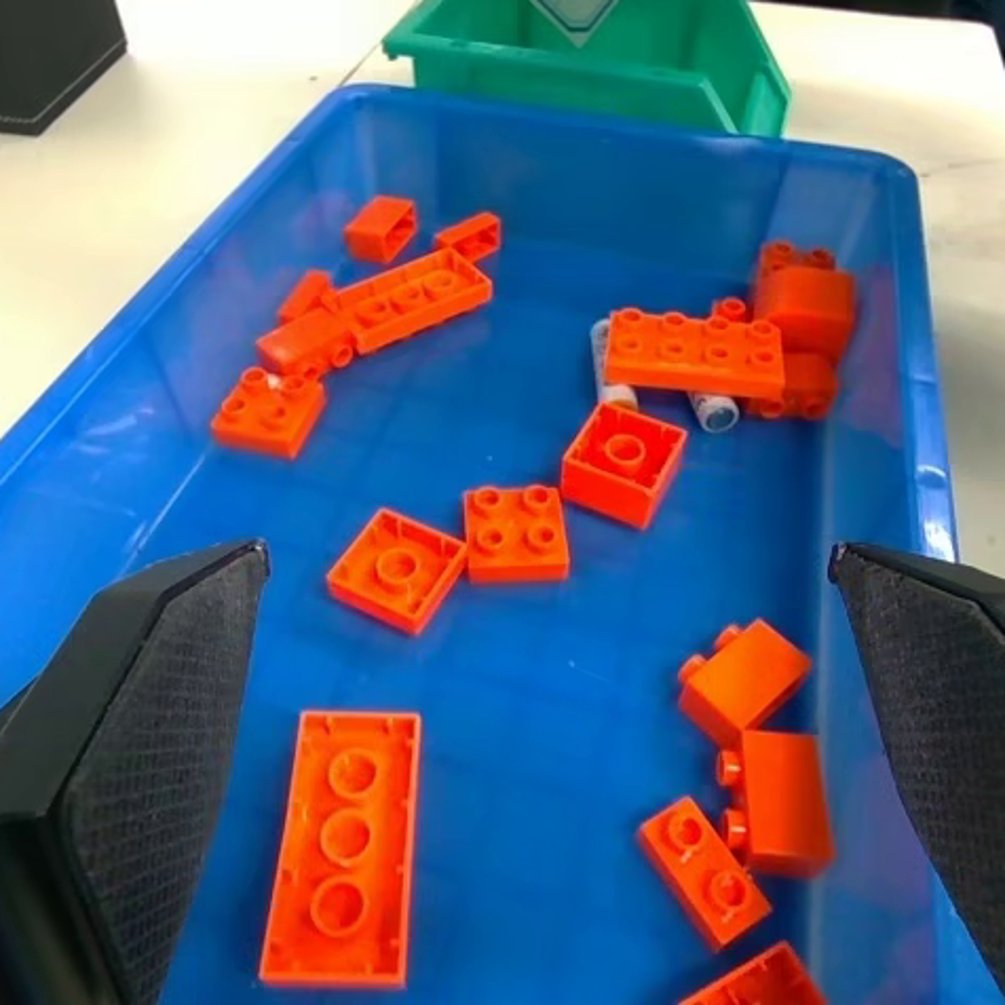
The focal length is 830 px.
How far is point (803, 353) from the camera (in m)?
0.297
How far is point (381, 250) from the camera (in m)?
0.349
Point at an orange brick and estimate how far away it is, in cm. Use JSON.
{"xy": [336, 932], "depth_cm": 17.3}
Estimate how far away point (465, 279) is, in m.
0.335
